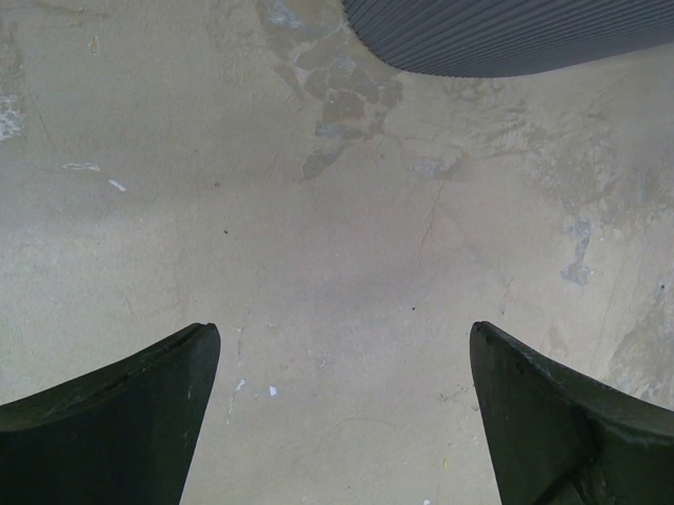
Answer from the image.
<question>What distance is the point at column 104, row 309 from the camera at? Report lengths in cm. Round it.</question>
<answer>Around 26cm</answer>
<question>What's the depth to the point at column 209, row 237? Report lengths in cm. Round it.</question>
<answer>Around 28cm</answer>
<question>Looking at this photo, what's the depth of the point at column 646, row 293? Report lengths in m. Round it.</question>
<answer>Around 0.41m</answer>
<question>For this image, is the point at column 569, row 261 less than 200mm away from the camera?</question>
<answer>Nope</answer>
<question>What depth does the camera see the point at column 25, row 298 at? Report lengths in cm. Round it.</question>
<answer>Around 25cm</answer>
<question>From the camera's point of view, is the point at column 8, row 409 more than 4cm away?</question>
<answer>Yep</answer>
